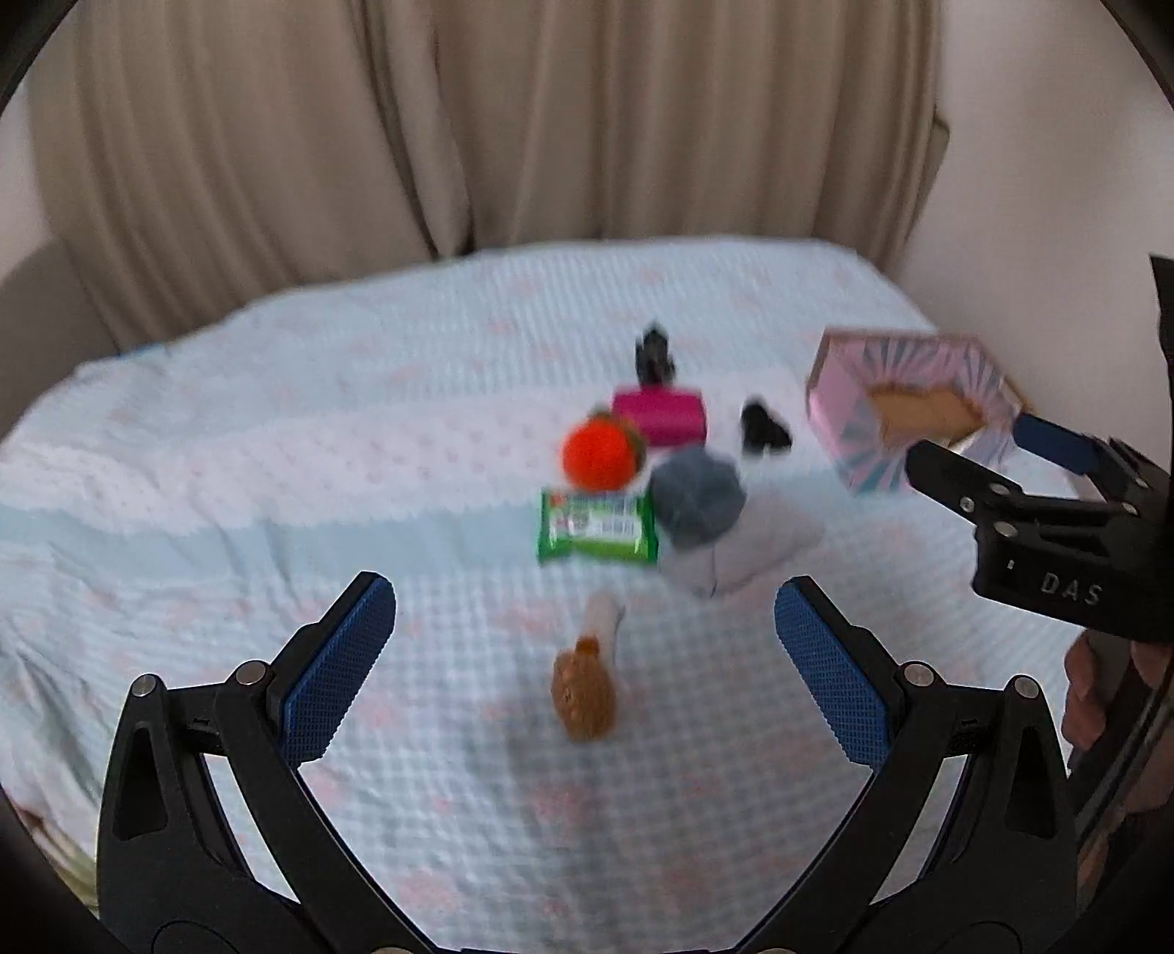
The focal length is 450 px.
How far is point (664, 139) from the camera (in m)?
0.695
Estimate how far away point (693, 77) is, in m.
0.610
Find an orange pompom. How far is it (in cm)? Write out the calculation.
Pixel: (599, 456)
Edge pixels: (582, 424), (617, 489)
Size in the image = √((617 − 582)² + (489 − 424)²) = 74 px
Actual size ≈ 7.5 cm
Depth = focal length × actual size ÷ size in the image = 450 × 7.5 ÷ 74 = 45.6 cm
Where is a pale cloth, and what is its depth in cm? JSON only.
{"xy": [764, 552], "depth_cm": 44.8}
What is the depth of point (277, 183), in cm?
55.4
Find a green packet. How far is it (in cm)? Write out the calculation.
Pixel: (596, 525)
Edge pixels: (538, 526), (655, 529)
Size in the image = √((655 − 538)² + (529 − 526)²) = 117 px
Actual size ≈ 11.4 cm
Depth = focal length × actual size ÷ size in the image = 450 × 11.4 ÷ 117 = 43.8 cm
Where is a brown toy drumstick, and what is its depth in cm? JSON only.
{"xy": [588, 679], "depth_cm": 30.2}
